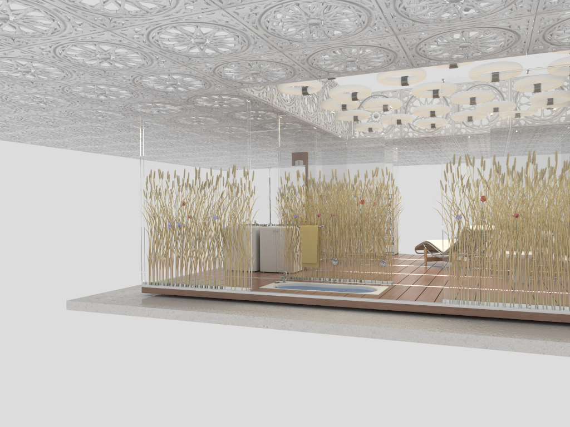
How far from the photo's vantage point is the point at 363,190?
732 cm

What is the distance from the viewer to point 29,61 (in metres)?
5.53

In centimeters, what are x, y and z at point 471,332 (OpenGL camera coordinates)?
(190, -122, -503)

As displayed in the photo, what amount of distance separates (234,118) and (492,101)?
3251mm

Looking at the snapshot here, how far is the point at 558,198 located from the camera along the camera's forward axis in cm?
523

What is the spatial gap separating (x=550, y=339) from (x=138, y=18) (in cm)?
484

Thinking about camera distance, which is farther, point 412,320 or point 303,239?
point 303,239

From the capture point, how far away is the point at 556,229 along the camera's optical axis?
17.2 feet

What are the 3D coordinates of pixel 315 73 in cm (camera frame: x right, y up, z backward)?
(38, 174, -609)

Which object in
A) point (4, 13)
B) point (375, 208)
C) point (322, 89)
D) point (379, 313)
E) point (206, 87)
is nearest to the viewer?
point (4, 13)

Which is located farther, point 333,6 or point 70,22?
point 333,6

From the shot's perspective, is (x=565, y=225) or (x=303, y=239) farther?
(x=303, y=239)

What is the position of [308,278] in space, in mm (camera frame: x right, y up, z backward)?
(368, -1016, -7670)

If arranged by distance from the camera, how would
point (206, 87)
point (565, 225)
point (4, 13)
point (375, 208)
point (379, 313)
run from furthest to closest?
1. point (375, 208)
2. point (206, 87)
3. point (379, 313)
4. point (565, 225)
5. point (4, 13)

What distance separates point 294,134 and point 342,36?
9.76ft

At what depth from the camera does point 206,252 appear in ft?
22.7

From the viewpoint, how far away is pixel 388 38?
487cm

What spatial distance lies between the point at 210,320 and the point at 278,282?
1.57 meters

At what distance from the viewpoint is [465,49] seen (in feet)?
17.2

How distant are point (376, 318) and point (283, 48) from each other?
3.18 m

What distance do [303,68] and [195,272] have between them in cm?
316

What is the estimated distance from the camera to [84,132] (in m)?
10.4

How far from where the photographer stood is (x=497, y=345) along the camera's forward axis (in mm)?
4857
